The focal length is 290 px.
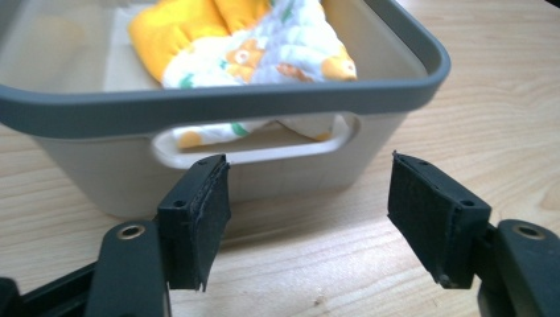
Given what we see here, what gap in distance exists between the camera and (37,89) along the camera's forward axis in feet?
0.407

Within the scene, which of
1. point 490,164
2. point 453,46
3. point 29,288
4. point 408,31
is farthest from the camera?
point 453,46

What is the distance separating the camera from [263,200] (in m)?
0.175

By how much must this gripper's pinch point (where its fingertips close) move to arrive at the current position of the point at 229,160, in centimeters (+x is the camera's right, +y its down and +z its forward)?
(-3.2, -0.7, 1.3)

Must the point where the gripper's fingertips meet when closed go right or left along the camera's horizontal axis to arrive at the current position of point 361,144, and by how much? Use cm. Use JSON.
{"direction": "right", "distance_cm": 3.1}

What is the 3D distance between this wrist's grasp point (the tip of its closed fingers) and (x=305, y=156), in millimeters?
25

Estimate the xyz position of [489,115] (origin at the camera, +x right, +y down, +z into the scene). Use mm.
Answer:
(199, -41, 271)

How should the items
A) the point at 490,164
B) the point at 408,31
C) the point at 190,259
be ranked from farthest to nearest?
the point at 490,164 → the point at 408,31 → the point at 190,259

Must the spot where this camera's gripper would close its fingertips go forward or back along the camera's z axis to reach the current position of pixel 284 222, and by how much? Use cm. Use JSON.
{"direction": "forward", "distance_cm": 5.5}

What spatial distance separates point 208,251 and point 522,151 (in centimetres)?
28.5

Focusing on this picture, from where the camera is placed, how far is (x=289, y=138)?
0.667 feet

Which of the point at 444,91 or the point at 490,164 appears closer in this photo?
the point at 490,164

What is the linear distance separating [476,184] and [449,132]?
53 mm

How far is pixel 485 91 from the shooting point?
11.71 inches

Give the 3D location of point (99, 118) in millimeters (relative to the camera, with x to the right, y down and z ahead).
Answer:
(-55, -12, 87)

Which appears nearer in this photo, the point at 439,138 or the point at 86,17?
the point at 86,17

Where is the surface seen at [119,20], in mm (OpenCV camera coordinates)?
(-151, -130, 266)

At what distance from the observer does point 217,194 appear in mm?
88

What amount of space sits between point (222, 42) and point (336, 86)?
0.400 feet

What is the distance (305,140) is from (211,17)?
120 millimetres

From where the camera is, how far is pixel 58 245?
0.142 metres

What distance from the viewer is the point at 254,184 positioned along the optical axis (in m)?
0.152

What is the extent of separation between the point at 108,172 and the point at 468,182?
0.755 ft

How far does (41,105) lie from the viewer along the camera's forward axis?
80 mm

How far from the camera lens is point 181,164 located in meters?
0.118

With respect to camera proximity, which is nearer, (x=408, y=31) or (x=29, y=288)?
(x=29, y=288)

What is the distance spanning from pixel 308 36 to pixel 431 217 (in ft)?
0.361
